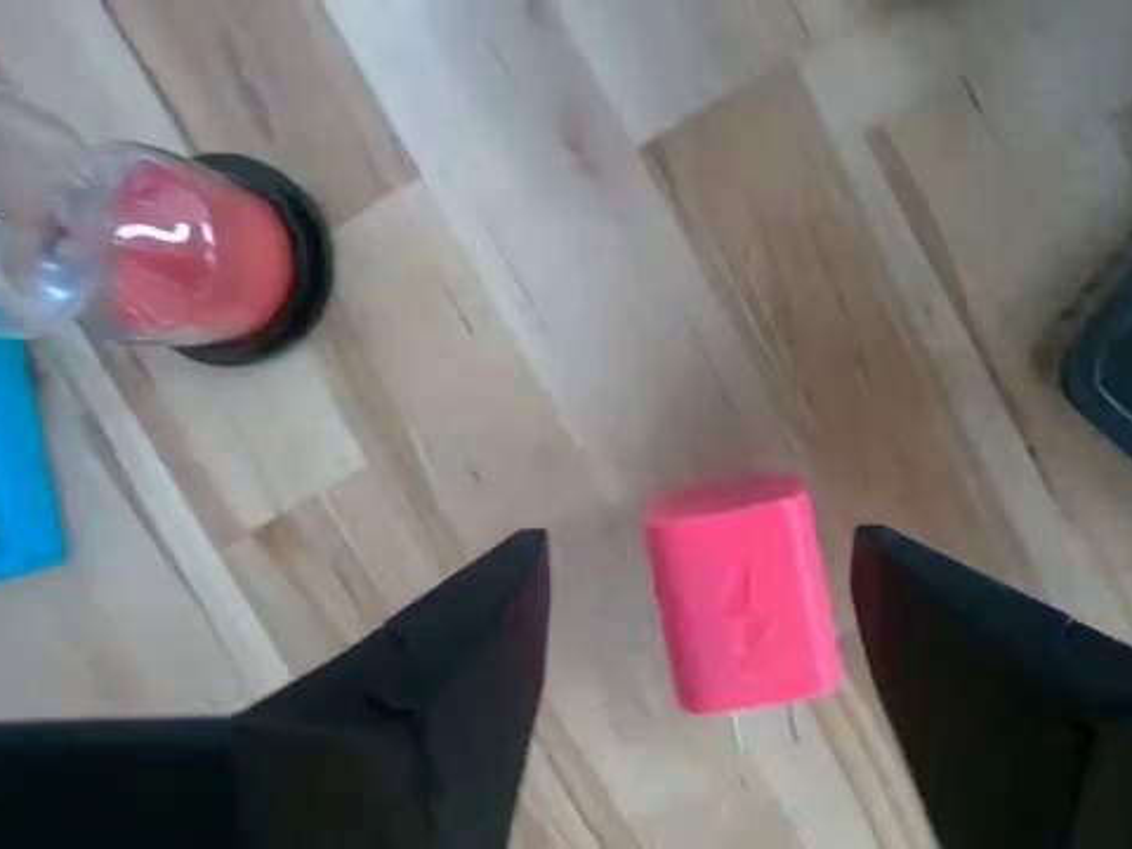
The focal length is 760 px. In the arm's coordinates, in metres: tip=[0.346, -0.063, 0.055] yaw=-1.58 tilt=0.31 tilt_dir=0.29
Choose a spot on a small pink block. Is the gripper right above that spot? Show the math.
Small pink block: pixel (746, 593)
Going straight down, the gripper lands at: (717, 511)
Offset right in the picture ≈ 0.005 m
Offset up in the picture ≈ -0.016 m
Picture right, in the arm's axes = (cos(yaw), sin(yaw)) = (cos(-1.58), sin(-1.58)) = (-0.009, -1.000)
Picture up, in the arm's axes = (-sin(yaw), cos(yaw)) = (1.000, -0.009)
Move = offset right · picture right + offset up · picture up = 0.005 · (-0.009, -1.000) + (-0.016) · (1.000, -0.009) = (-0.016, -0.005) m
New position = tip + move = (0.346, -0.063) + (-0.016, -0.005) = (0.330, -0.068) m
Length of the move = √((-0.016)² + (-0.005)²) = 0.017 m
Lined up (within 0.02 m)? 0.017 < 0.02, so yes
